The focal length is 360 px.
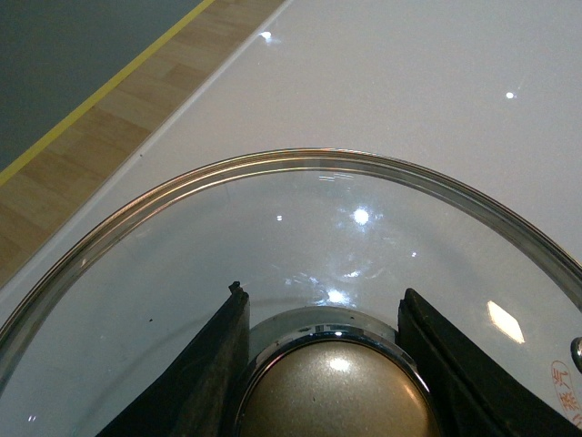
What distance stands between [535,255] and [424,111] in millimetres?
181

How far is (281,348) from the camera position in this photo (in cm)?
7.6

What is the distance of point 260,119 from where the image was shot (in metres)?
0.30

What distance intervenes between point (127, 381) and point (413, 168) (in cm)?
16.9

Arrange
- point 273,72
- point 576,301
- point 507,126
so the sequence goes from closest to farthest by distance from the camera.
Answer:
1. point 576,301
2. point 507,126
3. point 273,72

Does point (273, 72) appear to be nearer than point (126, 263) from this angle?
No

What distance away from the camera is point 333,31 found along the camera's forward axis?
1.190 ft

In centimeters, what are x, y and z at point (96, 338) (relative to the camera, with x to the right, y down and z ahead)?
(-9.2, 5.4, 17.0)

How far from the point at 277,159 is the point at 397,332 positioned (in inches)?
3.97

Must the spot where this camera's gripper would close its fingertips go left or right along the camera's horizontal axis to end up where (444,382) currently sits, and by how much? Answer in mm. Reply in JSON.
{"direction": "right", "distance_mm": 22}

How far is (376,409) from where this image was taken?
0.07 m

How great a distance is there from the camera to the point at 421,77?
317mm

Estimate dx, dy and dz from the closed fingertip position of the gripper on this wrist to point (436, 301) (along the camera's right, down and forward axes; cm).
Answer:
(7.5, 2.3, 10.6)

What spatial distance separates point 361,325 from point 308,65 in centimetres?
30.5

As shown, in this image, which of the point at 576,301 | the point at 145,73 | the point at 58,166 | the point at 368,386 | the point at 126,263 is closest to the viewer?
the point at 368,386

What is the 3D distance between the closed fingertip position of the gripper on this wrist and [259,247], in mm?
103

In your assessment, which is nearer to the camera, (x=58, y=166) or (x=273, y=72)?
(x=273, y=72)

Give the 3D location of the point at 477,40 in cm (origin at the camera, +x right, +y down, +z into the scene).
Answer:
(17.7, -17.4, 34.1)

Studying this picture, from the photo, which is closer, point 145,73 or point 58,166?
point 58,166

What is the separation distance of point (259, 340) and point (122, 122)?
1528mm

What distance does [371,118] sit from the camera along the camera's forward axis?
0.29m

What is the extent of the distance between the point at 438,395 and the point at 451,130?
0.25 meters

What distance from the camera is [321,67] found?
332mm

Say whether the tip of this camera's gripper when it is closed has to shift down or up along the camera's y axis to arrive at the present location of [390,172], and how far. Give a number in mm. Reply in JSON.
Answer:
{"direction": "up", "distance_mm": 45}

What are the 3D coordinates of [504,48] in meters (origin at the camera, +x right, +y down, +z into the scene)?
(0.197, -0.162, 0.332)

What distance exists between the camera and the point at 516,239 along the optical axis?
151 mm

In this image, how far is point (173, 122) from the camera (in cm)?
30.3
